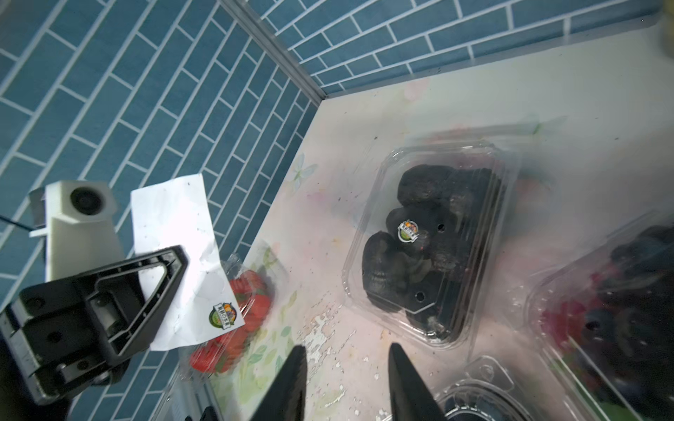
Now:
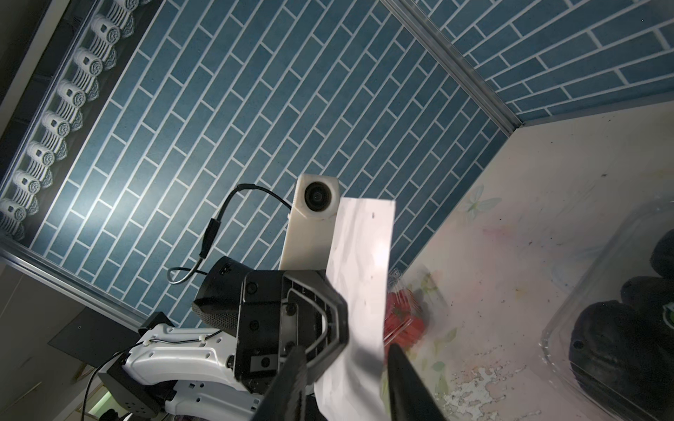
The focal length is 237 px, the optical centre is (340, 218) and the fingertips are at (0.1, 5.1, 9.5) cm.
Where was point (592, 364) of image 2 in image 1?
[372, 282]
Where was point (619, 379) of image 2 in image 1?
[384, 287]
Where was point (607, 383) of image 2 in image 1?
[380, 293]
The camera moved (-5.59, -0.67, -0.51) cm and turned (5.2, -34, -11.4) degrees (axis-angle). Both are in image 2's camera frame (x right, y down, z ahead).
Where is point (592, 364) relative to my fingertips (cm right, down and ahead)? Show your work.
In image 1: (372, 282)
Lens distortion: small
With the camera's turn undone = (372, 282) rotated by (-5.2, 34, 11.4) degrees = (531, 354)
Parallax in x = 531 - 592 = -61 px
Pixels from centre = 531 - 340 = 191 px
Depth = (focal length * move right - pixels from centre * move ahead) / parallax = (237 * (-5.59) - 191 * (-0.51)) / (-61) = (-1324.83 - (-97.41)) / (-61) = -1227.42 / (-61) = 20.1 cm
Right of the camera ~ 21.5 cm
Down from the camera ~ 11.7 cm
Offset = (right, down, depth) - fingertips = (21.5, 11.7, 20.1) - (0.1, 5.1, 9.5) = (21.4, 6.6, 10.6) cm
Would closing now pinch that exact spot? no
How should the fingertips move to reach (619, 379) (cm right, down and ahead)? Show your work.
In image 1: (384, 287)
Lens distortion: small
With the camera's turn undone = (384, 287) rotated by (-5.2, 34, 11.4) degrees = (551, 370)
Parallax in x = 551 - 619 = -68 px
Pixels from centre = 551 - 340 = 211 px
Depth = (focal length * move right - pixels from centre * move ahead) / parallax = (237 * (-5.59) - 211 * (-0.51)) / (-68) = (-1324.83 - (-107.61)) / (-68) = -1217.22 / (-68) = 17.9 cm
Right of the camera ~ 21.2 cm
Down from the camera ~ 11.4 cm
Offset = (right, down, depth) - fingertips = (21.2, 11.4, 17.9) - (0.1, 5.1, 9.5) = (21.1, 6.3, 8.4) cm
Would closing now pinch that exact spot? no
